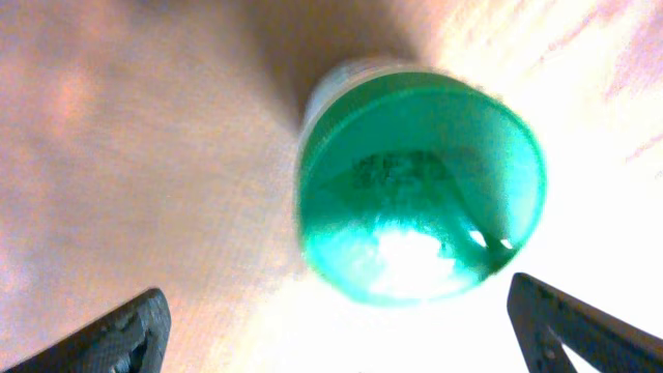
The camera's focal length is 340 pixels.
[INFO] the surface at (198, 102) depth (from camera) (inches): 6.4
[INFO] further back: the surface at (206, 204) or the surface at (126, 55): surface at (206, 204)
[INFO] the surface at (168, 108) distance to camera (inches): 6.4
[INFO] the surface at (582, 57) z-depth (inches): 6.2
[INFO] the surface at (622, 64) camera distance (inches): 6.3
